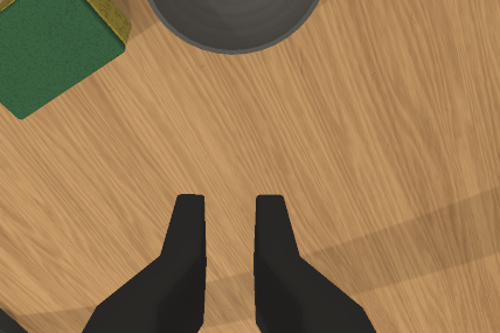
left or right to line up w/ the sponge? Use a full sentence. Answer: In the photo, the sponge is found to the left of the gripper.
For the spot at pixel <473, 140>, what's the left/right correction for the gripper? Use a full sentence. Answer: The lateral move that lines the hand up with the spot at pixel <473, 140> is 7.1 in right.
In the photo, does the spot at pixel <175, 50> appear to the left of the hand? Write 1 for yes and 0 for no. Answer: 1
